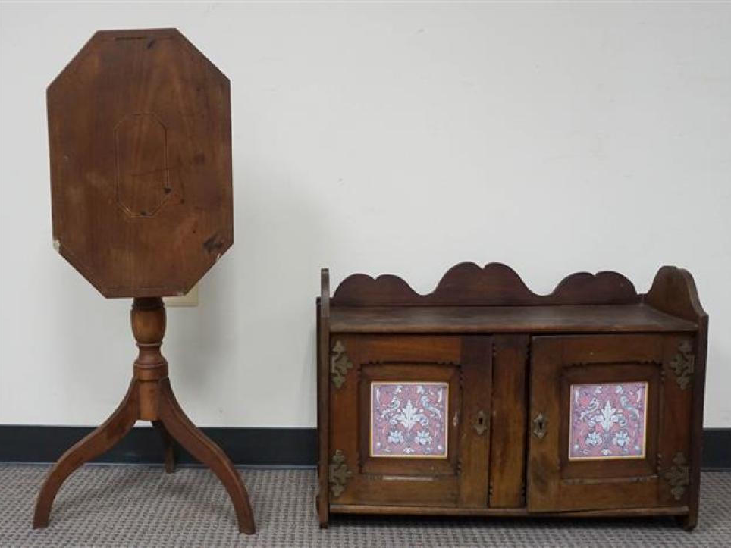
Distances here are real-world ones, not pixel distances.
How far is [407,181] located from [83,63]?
95 centimetres

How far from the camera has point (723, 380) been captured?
201 cm

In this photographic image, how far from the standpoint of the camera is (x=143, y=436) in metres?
2.07

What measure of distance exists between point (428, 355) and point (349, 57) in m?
0.95

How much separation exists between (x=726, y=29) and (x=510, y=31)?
2.15 ft

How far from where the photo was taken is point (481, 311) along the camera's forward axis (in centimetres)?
182

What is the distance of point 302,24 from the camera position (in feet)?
6.32

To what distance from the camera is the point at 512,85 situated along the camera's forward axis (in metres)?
1.93

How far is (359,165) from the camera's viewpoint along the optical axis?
1.96 m

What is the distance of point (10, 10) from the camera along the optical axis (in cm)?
194

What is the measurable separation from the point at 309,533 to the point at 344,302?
0.65 metres

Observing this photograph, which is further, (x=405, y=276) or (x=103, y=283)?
(x=405, y=276)

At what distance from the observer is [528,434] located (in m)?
1.63

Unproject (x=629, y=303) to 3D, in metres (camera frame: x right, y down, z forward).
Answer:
(0.80, 0.09, 1.90)

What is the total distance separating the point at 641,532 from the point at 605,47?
1407 millimetres

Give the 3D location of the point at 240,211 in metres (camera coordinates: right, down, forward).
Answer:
(-0.39, -0.20, 1.98)

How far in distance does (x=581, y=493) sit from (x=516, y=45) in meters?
1.31

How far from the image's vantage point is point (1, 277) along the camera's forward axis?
2026 mm

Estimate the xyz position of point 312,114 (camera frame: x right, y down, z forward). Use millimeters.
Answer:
(-163, -492, 1948)

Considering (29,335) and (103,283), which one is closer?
(103,283)

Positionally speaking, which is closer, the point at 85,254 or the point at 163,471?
the point at 85,254
